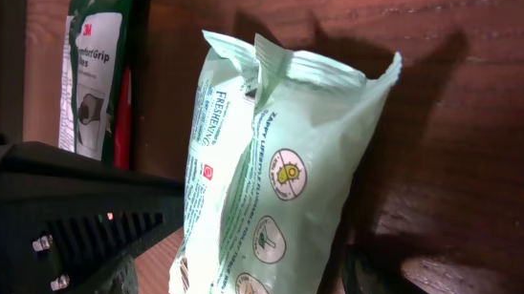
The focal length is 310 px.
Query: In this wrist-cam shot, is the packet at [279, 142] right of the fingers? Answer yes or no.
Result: Yes
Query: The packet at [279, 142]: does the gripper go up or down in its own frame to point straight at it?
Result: Up
